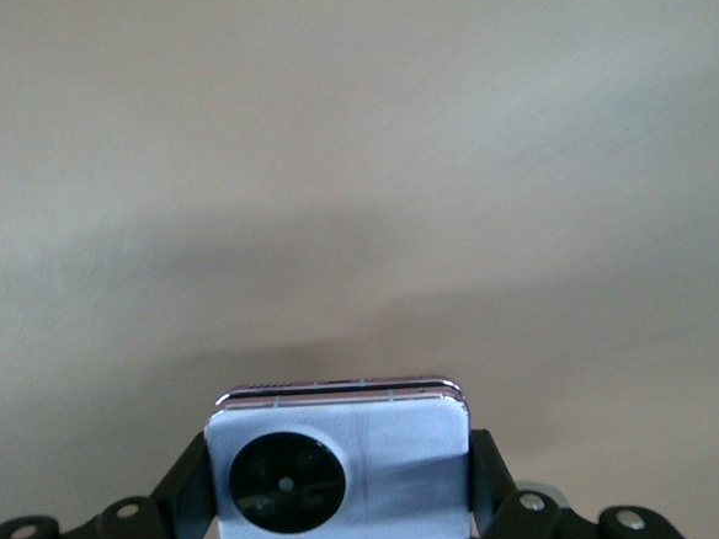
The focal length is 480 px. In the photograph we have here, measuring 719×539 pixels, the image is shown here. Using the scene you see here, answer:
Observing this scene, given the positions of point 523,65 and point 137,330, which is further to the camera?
point 137,330

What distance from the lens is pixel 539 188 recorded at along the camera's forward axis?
0.703 feet

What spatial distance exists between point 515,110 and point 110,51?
17.9 cm

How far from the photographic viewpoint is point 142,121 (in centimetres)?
21.4

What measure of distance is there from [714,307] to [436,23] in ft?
0.611

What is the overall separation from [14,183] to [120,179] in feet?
0.158

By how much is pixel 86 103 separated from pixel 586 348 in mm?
256

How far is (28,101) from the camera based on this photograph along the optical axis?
0.213 metres

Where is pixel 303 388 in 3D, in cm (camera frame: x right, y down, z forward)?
(-1.6, 3.5, 14.0)

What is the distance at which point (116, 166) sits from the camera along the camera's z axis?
0.217 metres

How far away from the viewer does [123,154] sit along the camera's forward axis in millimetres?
216

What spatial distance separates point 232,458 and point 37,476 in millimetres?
175

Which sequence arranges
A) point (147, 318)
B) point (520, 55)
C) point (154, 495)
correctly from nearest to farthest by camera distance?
point (154, 495)
point (520, 55)
point (147, 318)

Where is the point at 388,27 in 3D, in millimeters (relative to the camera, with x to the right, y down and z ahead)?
(13, -105, 205)

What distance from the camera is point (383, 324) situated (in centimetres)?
22.6

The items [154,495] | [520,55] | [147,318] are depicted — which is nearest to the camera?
[154,495]

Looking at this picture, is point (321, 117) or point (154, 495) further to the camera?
point (321, 117)

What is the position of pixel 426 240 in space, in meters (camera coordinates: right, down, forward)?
(0.031, -0.013, 0.219)

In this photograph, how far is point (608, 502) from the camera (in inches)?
9.38

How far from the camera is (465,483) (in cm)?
13.3

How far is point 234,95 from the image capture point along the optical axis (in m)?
0.211

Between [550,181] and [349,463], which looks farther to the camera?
[550,181]

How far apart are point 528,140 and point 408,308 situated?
9.4 centimetres
